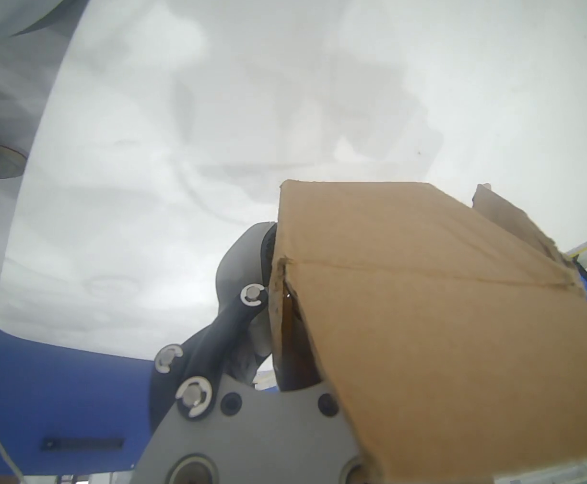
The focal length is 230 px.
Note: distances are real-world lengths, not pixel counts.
Give me the direct distance from the point at (223, 366) to the point at (513, 159).
Answer:
Around 27.8 cm
Give me the direct distance from the point at (166, 299) to the point at (408, 128).
Answer:
Around 30.9 cm
Give me the direct distance from the point at (222, 333) to the point at (245, 155).
Answer:
Around 12.3 cm
If you measured from the camera, would the point at (222, 333) or the point at (513, 159) be closer?
Answer:
The point at (222, 333)
depth from camera for the point at (166, 299)
Answer:
Around 28.0 cm
